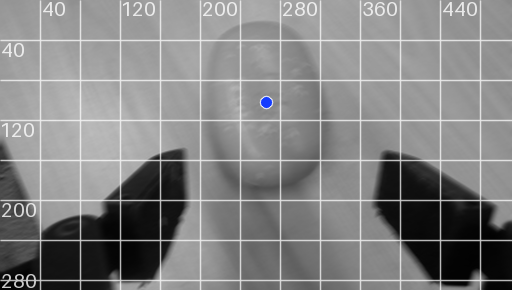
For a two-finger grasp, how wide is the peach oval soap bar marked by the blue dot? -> It measures about 58 mm.
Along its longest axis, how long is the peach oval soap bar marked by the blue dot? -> About 90 mm.
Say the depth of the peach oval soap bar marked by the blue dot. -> It's about 129 mm away.
